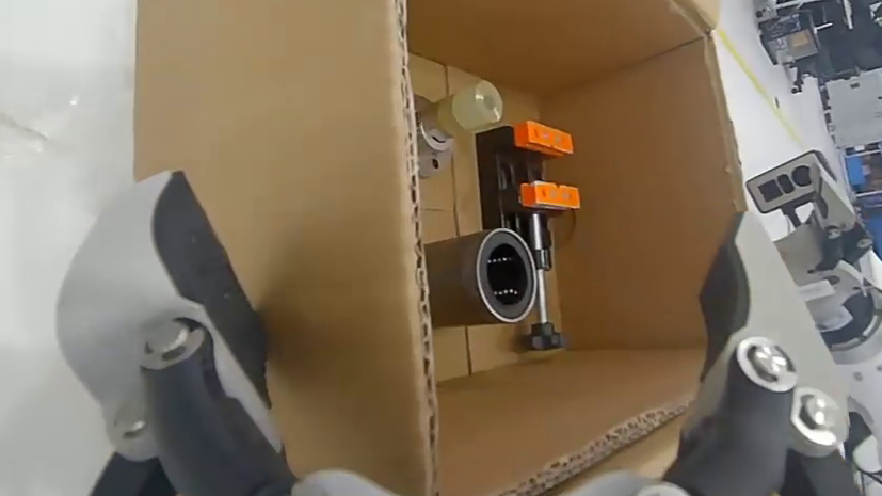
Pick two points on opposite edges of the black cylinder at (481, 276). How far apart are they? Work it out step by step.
Physical size ~ 4.8 cm
Edge pixels: (477, 233), (486, 324)
Size in pixels = sqrt((486 - 477)**2 + (324 - 233)**2) = 91 px
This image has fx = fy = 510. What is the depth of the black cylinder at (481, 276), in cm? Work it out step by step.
Distance from the camera = focal length * physical size / size in pixels = 510 * 4.8 / 91 = 26.9 cm
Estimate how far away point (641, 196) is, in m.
0.401
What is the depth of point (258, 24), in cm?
16.2
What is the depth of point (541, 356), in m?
0.400
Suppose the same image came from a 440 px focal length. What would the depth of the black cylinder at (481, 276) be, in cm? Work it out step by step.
Distance from the camera = focal length * physical size / size in pixels = 440 * 4.8 / 91 = 23.2 cm
